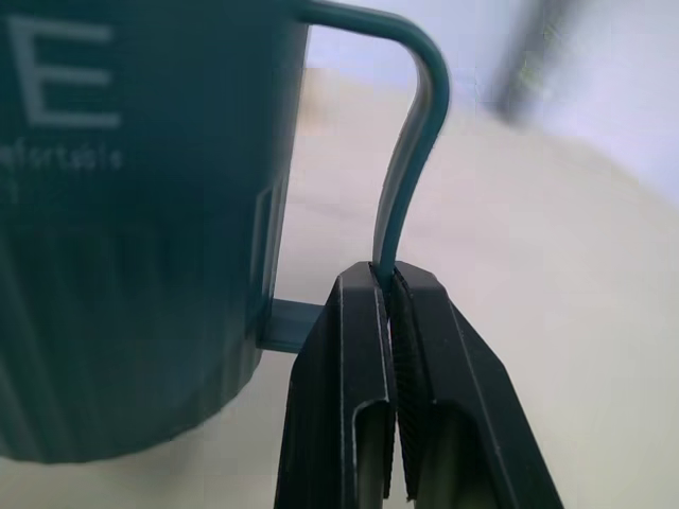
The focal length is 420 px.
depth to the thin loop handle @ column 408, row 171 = 3.0 inches
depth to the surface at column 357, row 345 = 2.5 inches
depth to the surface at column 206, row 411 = 3.5 inches
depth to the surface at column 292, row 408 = 2.5 inches
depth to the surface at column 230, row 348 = 3.4 inches
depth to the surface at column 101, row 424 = 3.1 inches
